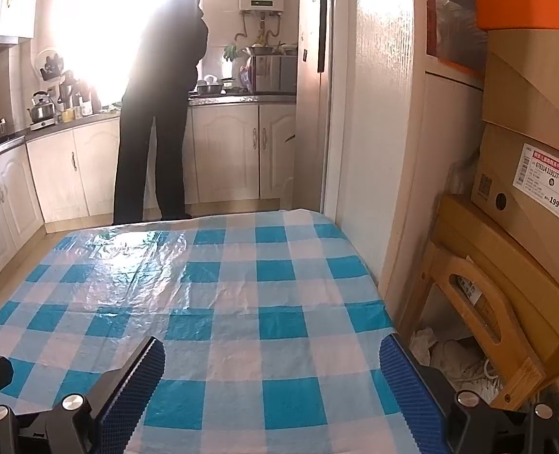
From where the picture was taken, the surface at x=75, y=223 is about 1788 mm away.
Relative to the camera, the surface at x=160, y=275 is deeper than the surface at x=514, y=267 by 190 mm.
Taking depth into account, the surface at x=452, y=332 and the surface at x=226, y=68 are 2208 mm apart.
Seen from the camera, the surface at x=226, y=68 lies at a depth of 2011 mm.
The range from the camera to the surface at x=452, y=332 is 460 mm.
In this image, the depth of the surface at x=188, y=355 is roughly 287 mm.
